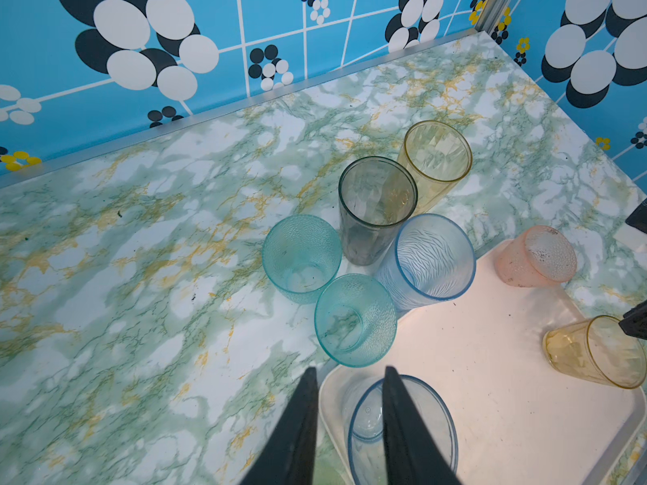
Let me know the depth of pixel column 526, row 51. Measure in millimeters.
591 millimeters
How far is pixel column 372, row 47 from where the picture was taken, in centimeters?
55.6 centimeters
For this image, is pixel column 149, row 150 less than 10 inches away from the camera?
No
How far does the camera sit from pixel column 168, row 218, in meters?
0.403 meters
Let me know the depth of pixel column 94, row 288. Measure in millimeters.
369 millimeters
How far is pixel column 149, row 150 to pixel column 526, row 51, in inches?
32.7 inches
